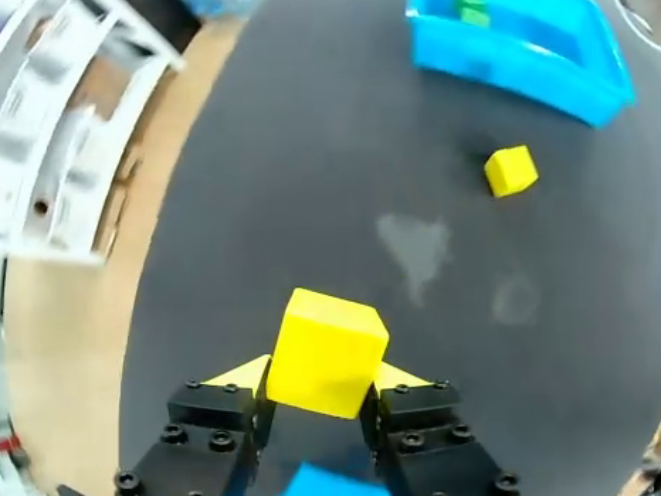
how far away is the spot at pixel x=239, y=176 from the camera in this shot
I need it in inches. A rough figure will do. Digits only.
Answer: 11
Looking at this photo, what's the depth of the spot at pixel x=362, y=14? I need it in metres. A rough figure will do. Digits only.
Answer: 0.27
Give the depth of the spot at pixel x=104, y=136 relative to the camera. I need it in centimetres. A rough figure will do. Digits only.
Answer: 96
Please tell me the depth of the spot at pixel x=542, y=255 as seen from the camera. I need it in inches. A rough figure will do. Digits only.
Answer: 8
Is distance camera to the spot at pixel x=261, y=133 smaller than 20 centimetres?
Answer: no
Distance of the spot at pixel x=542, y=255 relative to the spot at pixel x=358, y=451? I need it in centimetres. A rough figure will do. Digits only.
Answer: 23
